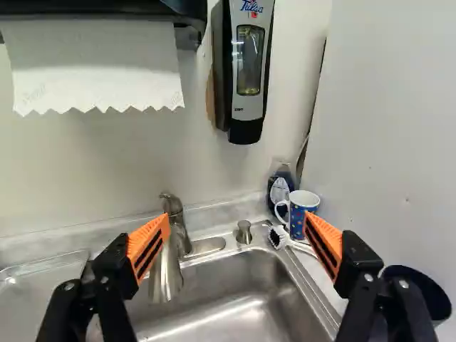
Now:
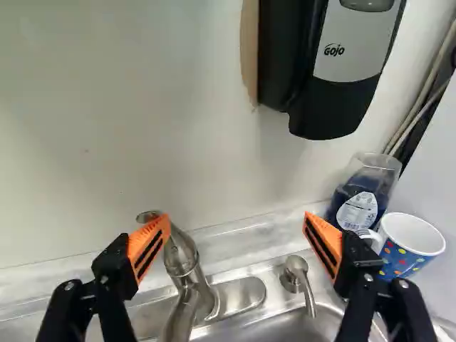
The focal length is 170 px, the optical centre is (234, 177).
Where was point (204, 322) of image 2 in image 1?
[185, 258]
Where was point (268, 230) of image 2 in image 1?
[228, 207]
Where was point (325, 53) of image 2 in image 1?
[235, 110]
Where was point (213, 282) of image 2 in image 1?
[193, 239]
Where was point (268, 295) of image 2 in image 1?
[226, 244]
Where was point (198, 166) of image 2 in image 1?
[184, 161]
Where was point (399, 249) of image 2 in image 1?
[295, 206]
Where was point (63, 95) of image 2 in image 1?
[119, 121]
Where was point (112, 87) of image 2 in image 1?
[144, 118]
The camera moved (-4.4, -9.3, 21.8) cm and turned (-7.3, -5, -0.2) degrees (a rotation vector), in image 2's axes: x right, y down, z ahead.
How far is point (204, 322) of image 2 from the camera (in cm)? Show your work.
In image 1: (185, 258)
Lens distortion: small
Corrected for the turn = (185, 258) rotated by (7.3, 5, 0.2) degrees = (202, 231)
Shift in y = 231 - 322 = -91 px
Pixels from centre = 231 - 177 = 54 px
Depth = (focal length · move down - pixels from centre · move ahead) / shift = (170 · (-9.3) - 54 · 21.8) / (-91) = (-1581 - 1177.2) / (-91) = -2758.2 / (-91) = 30.3 cm
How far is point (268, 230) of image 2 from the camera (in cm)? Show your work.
In image 1: (228, 207)
Lens distortion: small
Corrected for the turn = (228, 207) rotated by (7.3, 5, 0.2) degrees = (243, 185)
Shift in y = 185 - 230 = -45 px
Pixels from centre = 185 - 177 = 8 px
Depth = (focal length · move down - pixels from centre · move ahead) / shift = (170 · (-9.3) - 8 · 21.8) / (-45) = (-1581 - 174.4) / (-45) = -1755.4 / (-45) = 39.0 cm
